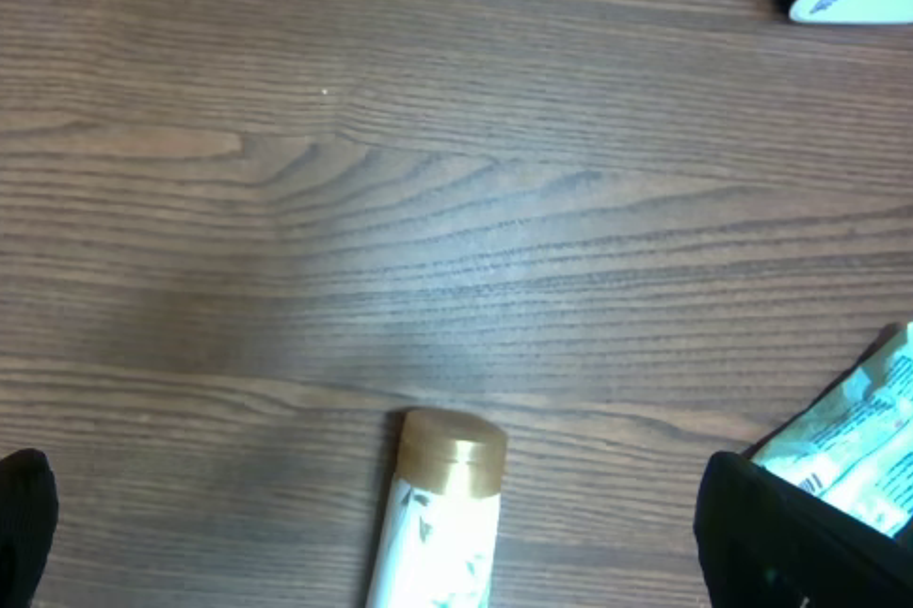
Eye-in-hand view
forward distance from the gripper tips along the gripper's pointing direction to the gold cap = 13.1 cm
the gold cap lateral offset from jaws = 3.6 cm right
